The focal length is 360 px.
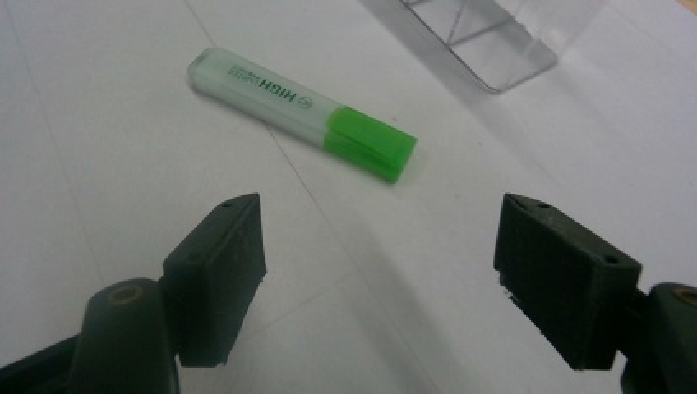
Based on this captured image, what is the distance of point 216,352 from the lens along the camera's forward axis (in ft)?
0.226

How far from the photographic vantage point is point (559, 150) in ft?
0.624

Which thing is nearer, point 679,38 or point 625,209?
point 625,209

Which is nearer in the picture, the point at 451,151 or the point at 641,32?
the point at 451,151

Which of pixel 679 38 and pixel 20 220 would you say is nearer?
pixel 20 220

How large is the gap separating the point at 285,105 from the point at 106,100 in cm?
9.5

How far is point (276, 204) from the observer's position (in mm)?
165

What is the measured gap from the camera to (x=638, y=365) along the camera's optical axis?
6.3cm

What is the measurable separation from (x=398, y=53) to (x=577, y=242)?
170 mm

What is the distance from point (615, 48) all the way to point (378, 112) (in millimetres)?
168

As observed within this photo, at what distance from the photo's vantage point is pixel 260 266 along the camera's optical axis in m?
0.094

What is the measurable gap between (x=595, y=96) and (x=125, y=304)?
0.249m

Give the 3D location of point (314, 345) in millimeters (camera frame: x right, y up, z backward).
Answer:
(-13, -59, -140)

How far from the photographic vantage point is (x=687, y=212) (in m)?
0.180

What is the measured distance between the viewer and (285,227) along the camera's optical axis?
0.526 feet

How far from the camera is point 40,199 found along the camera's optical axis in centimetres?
15.8

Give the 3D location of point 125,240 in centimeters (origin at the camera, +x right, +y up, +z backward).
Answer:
(-9.5, -1.9, -15.3)
